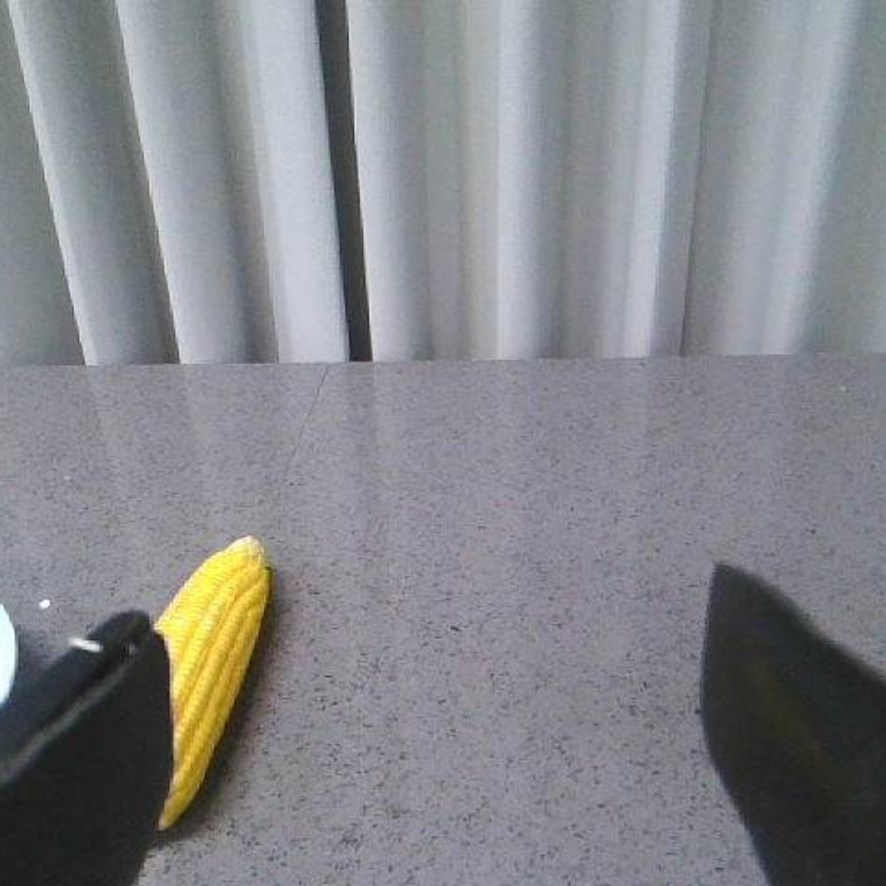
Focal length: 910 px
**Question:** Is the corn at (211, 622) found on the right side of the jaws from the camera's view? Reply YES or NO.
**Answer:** NO

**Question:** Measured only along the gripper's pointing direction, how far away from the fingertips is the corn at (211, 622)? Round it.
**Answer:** About 11in.

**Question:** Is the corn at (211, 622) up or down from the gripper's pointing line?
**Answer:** Down.

